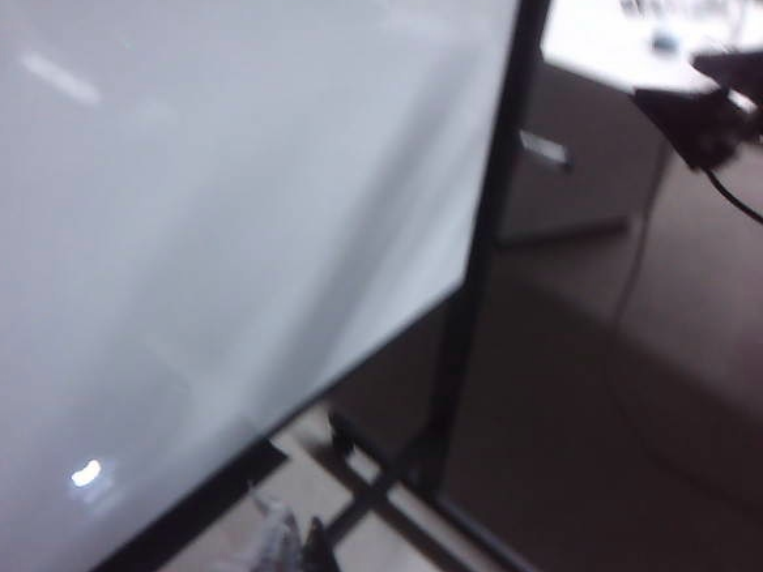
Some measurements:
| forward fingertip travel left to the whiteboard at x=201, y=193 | 0.288 meters |
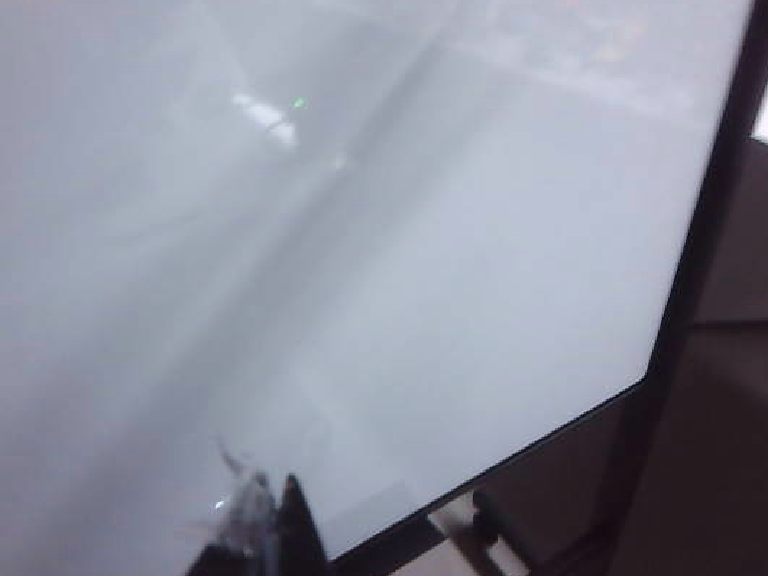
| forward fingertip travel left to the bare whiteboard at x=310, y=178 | 0.289 meters |
